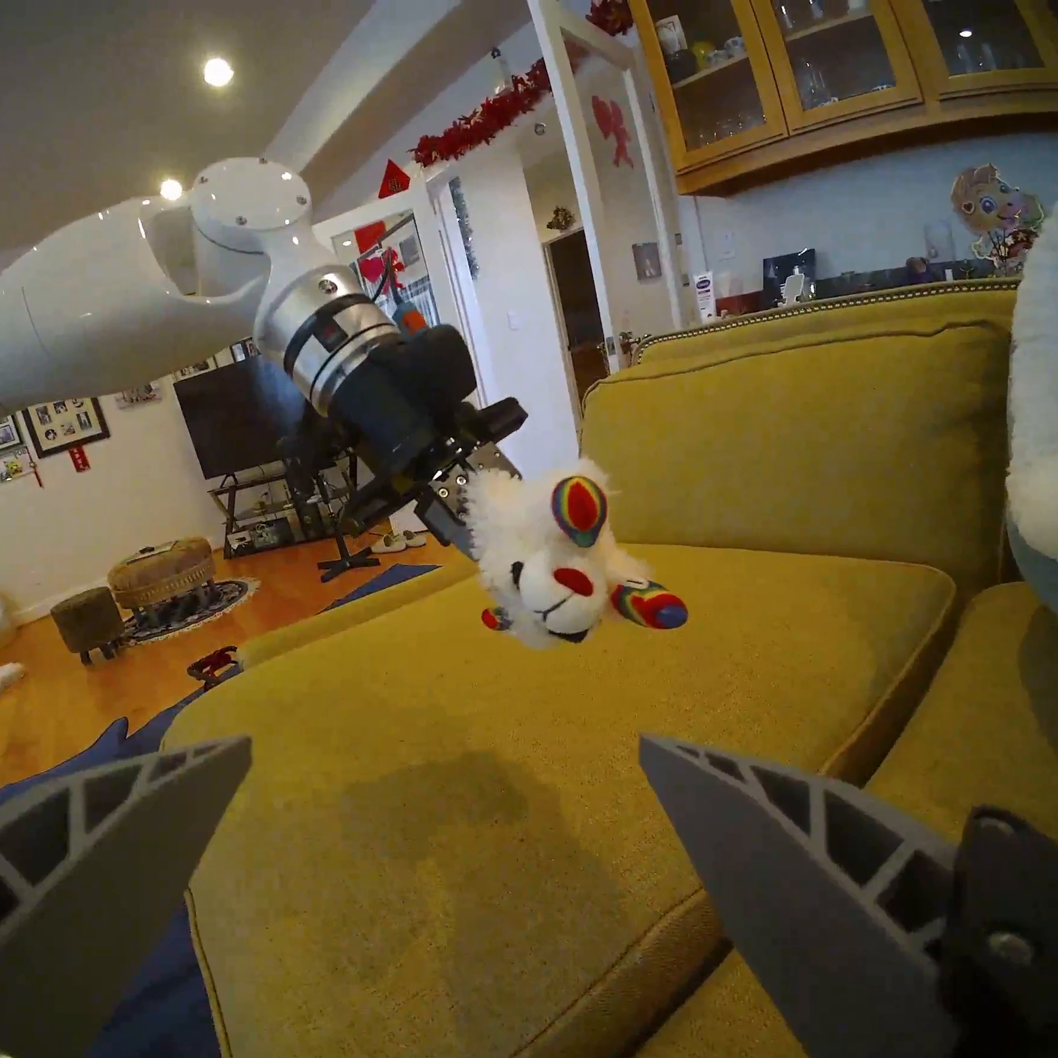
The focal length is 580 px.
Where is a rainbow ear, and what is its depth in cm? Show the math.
Pixel: (579, 508)
Endpoints: (579, 475), (579, 546)
Size in pixels = 546 - 475 = 71 px
Physical size ~ 2.9 cm
Depth = focal length * physical size / size in pixels = 580 * 2.9 / 71 = 23.7 cm
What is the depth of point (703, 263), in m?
2.088
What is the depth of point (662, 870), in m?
0.305
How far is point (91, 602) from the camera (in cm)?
300.1
